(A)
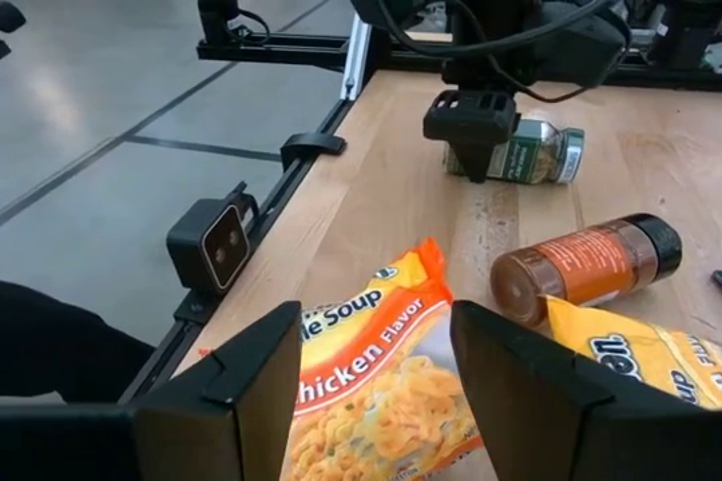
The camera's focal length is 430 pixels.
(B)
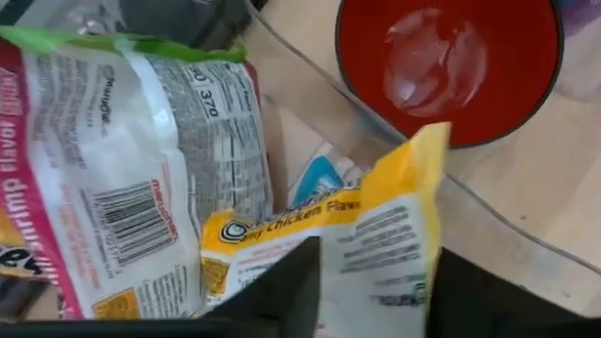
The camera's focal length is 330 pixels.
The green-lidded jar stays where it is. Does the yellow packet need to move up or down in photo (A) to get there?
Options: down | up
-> up
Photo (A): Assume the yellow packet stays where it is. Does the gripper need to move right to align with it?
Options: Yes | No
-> Yes
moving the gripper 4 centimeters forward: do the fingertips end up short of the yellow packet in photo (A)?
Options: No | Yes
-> Yes
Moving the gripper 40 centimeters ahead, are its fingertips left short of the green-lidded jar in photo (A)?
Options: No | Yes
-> No
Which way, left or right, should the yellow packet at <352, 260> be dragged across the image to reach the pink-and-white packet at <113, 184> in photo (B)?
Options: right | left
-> left
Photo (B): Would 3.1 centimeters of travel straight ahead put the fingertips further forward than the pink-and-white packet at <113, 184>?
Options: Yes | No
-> Yes
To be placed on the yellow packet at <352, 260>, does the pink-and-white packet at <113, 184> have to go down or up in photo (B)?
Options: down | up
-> down
